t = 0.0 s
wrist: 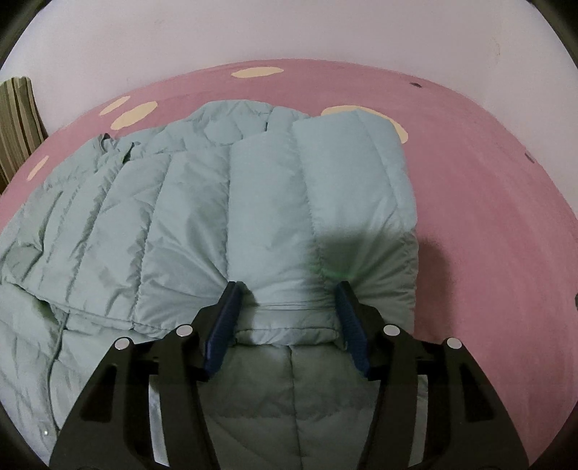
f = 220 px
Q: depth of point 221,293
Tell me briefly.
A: Point 221,293 has a depth from the camera of 0.112 meters.
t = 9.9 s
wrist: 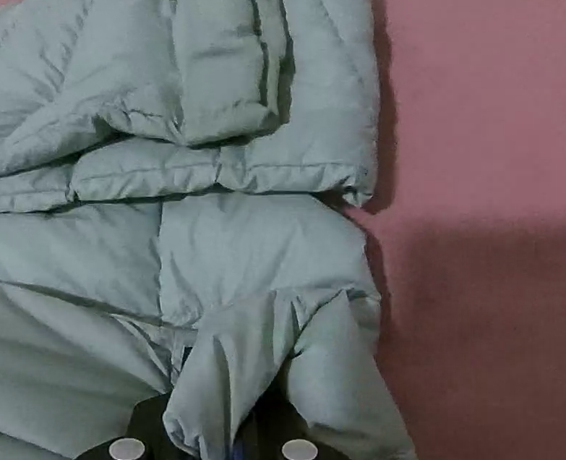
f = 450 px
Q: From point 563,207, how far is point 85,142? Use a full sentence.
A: The actual distance between point 563,207 and point 85,142 is close to 0.172 meters.
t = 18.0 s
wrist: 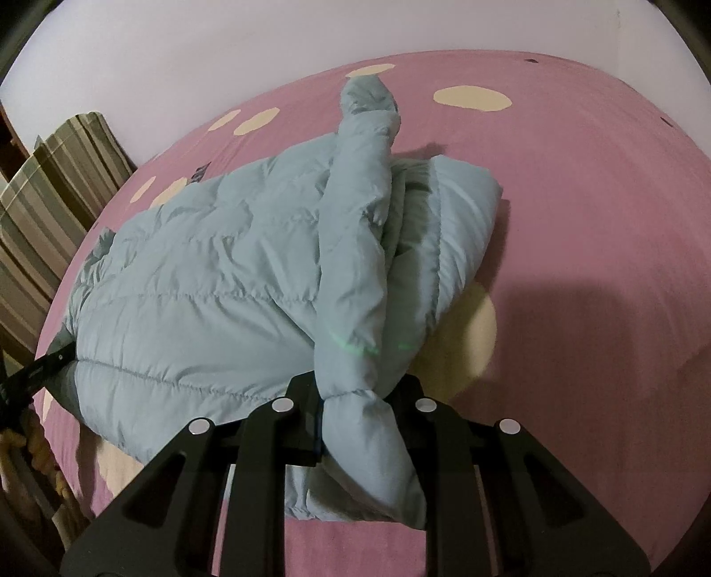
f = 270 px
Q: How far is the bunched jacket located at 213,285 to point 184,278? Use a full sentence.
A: In the real scene, the bunched jacket located at 213,285 and point 184,278 are separated by 0.031 meters, point to point.
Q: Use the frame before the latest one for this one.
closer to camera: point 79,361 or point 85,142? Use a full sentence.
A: The nearer to the camera, of point 79,361 and point 85,142, is point 79,361.
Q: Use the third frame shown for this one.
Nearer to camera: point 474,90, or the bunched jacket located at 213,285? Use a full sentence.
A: In the comparison between point 474,90 and the bunched jacket located at 213,285, the closer to the camera is the bunched jacket located at 213,285.
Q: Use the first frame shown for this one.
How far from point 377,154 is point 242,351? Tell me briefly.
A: distance from point 242,351 to point 377,154 is roughly 0.137 meters
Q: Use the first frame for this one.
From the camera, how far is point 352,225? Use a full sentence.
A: Relative to the camera, point 352,225 sits at a depth of 0.115 meters.
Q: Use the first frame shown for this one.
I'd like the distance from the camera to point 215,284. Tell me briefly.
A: The scene depth at point 215,284 is 0.113 meters.
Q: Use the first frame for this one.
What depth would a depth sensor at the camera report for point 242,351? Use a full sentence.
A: Seen from the camera, point 242,351 lies at a depth of 0.095 meters.
